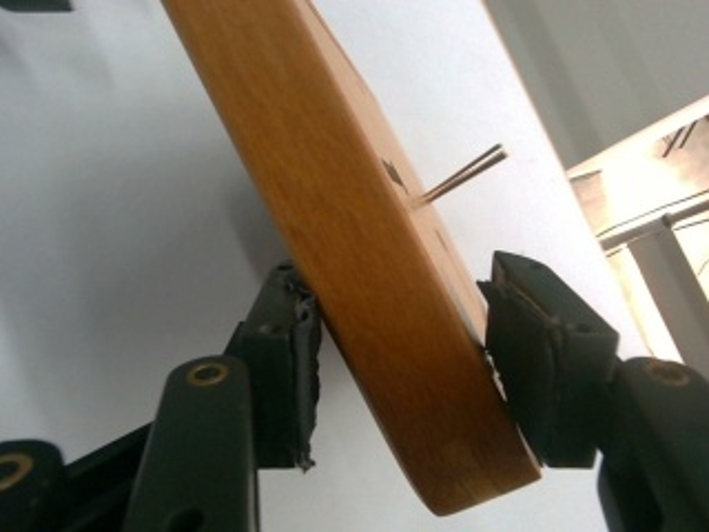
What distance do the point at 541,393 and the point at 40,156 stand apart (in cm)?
15.7

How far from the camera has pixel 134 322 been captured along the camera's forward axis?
151 millimetres

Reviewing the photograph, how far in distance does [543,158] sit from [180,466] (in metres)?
0.405

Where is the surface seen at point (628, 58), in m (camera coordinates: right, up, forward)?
(0.858, 0.650, 1.480)

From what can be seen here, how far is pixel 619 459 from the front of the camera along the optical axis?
66mm

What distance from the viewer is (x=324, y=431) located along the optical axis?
0.177 m

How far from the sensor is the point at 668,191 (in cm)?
319.8

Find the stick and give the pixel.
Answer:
(461, 176)

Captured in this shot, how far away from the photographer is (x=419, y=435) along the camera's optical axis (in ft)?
0.277

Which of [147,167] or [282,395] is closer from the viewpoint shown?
[282,395]

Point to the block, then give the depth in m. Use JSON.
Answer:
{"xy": [362, 247], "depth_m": 0.084}

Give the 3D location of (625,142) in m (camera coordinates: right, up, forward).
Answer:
(0.907, 0.411, 1.582)

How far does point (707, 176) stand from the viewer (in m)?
4.197

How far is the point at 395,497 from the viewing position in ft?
0.611

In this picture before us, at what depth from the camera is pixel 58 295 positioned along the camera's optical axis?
0.141 m

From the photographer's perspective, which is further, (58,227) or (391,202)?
(58,227)

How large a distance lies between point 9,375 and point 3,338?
0.010m

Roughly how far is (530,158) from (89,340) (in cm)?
34.3

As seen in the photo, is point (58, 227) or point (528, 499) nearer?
point (58, 227)
